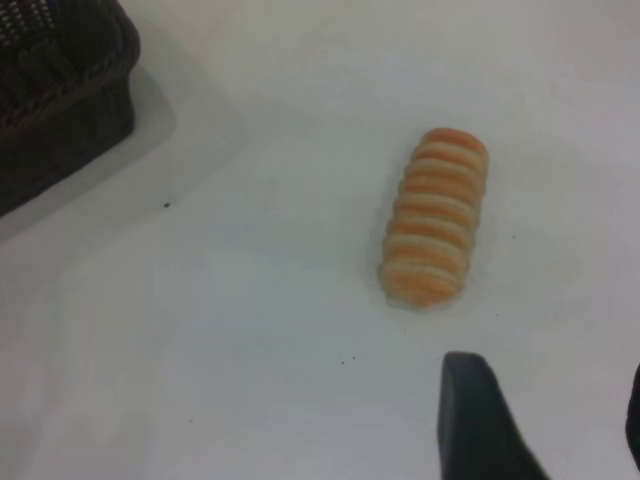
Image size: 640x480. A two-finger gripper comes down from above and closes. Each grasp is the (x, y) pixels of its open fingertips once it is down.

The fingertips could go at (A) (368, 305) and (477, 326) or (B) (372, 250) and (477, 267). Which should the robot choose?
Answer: B

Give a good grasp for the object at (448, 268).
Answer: [[377, 207], [489, 237]]

